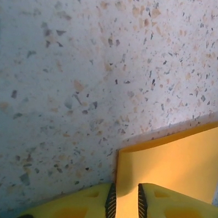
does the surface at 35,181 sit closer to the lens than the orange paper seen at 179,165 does yep
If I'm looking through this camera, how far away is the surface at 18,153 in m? roughly 0.066m
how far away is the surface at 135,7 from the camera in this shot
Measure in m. roughly 0.080m
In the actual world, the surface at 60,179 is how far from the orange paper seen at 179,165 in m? roughly 0.072m
